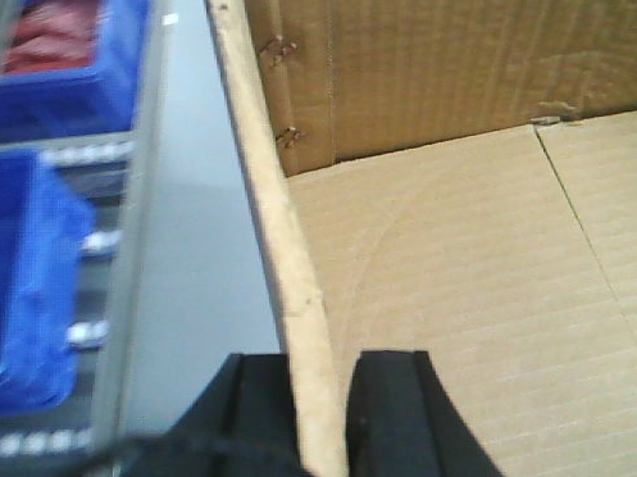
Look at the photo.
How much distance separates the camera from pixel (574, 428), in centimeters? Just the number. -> 27.6
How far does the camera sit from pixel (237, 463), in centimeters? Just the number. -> 8.4
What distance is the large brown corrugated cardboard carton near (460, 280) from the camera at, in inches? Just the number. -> 12.1
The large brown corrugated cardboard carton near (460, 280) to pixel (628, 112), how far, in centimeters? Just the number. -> 14.9
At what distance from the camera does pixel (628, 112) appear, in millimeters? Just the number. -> 358
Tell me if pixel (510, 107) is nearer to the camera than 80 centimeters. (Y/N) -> Y
